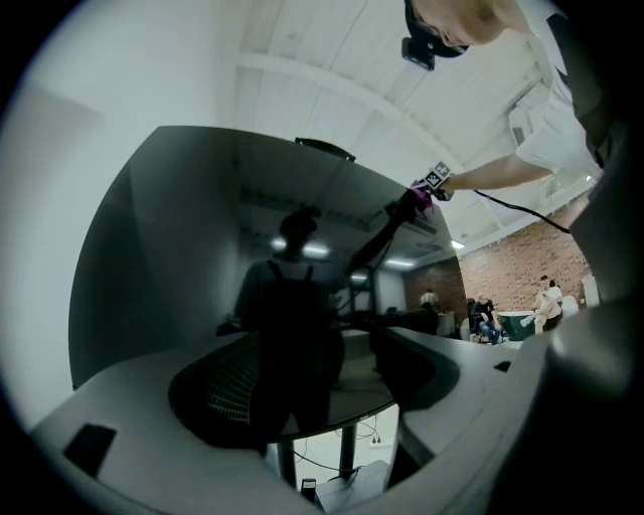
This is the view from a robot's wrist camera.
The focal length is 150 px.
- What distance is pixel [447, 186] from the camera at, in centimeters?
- 44.9 centimeters
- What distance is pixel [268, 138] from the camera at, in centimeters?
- 35.1 centimeters
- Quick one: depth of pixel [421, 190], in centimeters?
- 55.4 centimeters
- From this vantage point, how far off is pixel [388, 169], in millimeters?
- 1767 millimeters
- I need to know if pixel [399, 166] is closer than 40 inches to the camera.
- no
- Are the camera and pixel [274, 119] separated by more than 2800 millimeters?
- no
